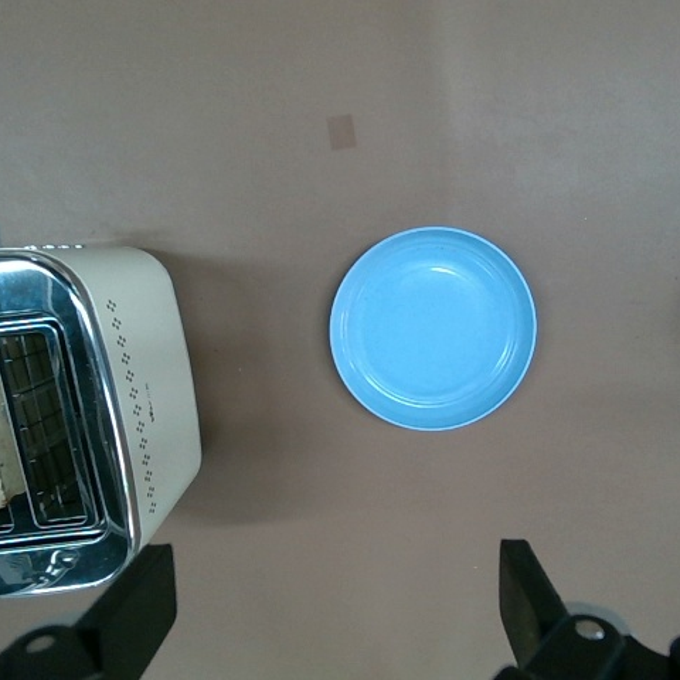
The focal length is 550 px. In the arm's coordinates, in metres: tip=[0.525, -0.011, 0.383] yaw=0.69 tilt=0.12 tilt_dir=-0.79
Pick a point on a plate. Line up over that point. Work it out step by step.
Plate: at (432, 318)
Going straight down, the gripper lands at: (361, 330)
Gap right in the image ≈ 0.071 m
Gap up in the image ≈ 0.010 m
Image right, in the arm's axes = (cos(yaw), sin(yaw)) = (cos(0.69), sin(0.69)) = (0.771, 0.637)
Image up, in the arm's axes = (-sin(yaw), cos(yaw)) = (-0.637, 0.771)
Move = gap right × image right + gap up × image up = 0.071 × (0.771, 0.637) + 0.010 × (-0.637, 0.771) = (0.048, 0.053) m
New position = tip + move = (0.525, -0.011) + (0.048, 0.053) = (0.573, 0.042) m
Length of the move = √(0.048² + 0.053²) = 0.072 m
Lined up already (within 0.02 m)? 0.072 ≥ 0.02, so no
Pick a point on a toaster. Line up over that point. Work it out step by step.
Toaster: at (77, 326)
Going straight down, the gripper lands at: (361, 330)
Gap right in the image ≈ -0.184 m
Gap up in the image ≈ 0.036 m
Image right, in the arm's axes = (cos(yaw), sin(yaw)) = (cos(0.69), sin(0.69)) = (0.771, 0.637)
Image up, in the arm's axes = (-sin(yaw), cos(yaw)) = (-0.637, 0.771)
Move = gap right × image right + gap up × image up = -0.184 × (0.771, 0.637) + 0.036 × (-0.637, 0.771) = (-0.165, -0.089) m
New position = tip + move = (0.525, -0.011) + (-0.165, -0.089) = (0.360, -0.100) m
Length of the move = √((-0.165)² + (-0.089)²) = 0.187 m
Lined up already (within 0.02 m)? 0.187 ≥ 0.02, so no
